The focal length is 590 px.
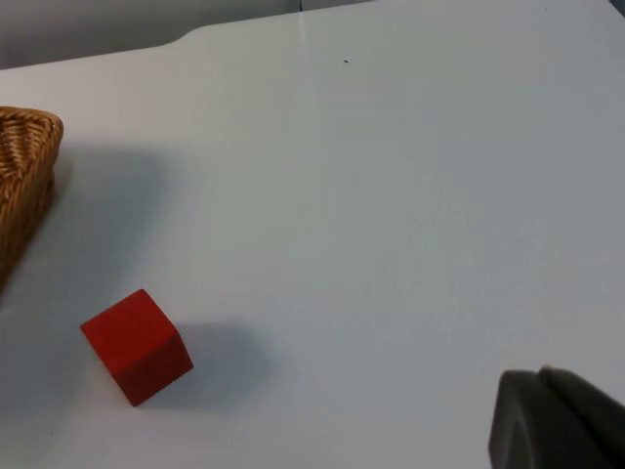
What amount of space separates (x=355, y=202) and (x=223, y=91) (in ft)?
0.73

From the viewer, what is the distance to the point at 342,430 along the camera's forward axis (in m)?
0.40

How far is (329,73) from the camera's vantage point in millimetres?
659

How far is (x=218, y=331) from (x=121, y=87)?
1.147 feet

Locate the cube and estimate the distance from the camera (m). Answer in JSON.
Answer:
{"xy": [138, 344], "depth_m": 0.394}

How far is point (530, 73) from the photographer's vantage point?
0.64 meters

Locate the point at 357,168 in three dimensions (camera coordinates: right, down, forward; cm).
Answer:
(4.4, -7.9, 56.3)

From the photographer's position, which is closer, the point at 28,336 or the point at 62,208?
the point at 28,336

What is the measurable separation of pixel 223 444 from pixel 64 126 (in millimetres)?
399

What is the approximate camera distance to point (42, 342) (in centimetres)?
46.3

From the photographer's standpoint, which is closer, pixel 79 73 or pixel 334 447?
pixel 334 447

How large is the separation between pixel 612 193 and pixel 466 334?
20.0cm

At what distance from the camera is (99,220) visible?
54.2 centimetres

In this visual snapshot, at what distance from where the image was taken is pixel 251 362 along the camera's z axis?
441mm

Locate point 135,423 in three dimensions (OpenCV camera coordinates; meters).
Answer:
(-0.122, 0.120, 0.417)

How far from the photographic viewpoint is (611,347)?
430 millimetres

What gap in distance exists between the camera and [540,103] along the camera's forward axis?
0.60 metres
